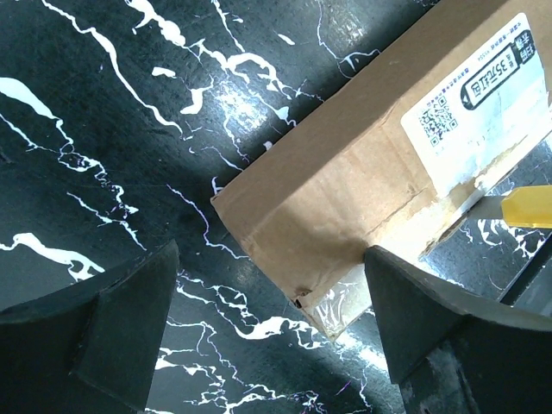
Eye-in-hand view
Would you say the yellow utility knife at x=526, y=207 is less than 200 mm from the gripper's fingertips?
yes
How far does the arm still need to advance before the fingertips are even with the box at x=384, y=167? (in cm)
approx. 2.5 cm
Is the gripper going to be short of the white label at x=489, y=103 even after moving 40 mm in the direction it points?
yes
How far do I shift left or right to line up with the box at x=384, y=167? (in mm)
right by 48 mm
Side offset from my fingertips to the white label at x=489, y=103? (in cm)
right by 9.8 cm
